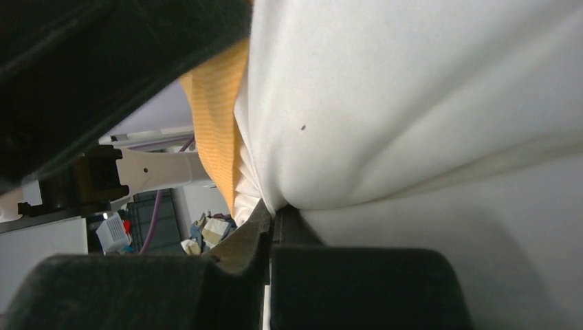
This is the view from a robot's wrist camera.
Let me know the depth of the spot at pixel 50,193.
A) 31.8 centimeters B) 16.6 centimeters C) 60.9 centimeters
A
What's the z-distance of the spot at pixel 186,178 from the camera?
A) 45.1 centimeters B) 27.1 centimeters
A
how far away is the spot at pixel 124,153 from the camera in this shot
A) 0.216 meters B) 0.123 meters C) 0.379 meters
C
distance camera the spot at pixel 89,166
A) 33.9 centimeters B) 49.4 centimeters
A
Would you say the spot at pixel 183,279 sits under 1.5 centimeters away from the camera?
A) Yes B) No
B
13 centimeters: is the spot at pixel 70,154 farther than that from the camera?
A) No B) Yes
A
